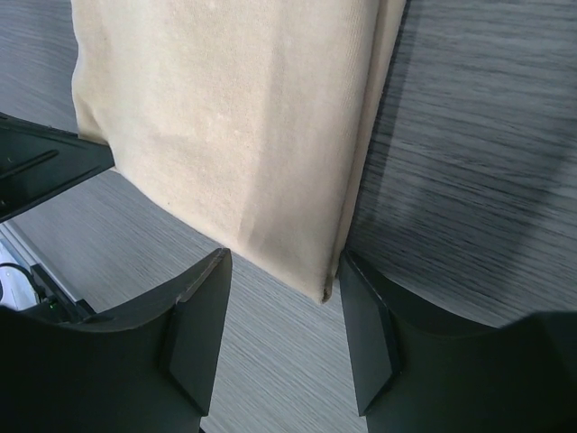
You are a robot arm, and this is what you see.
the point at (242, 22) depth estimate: 5.5 inches
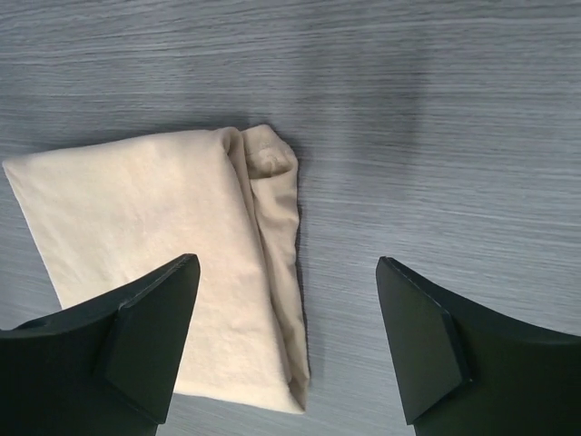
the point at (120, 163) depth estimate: 9.4 inches
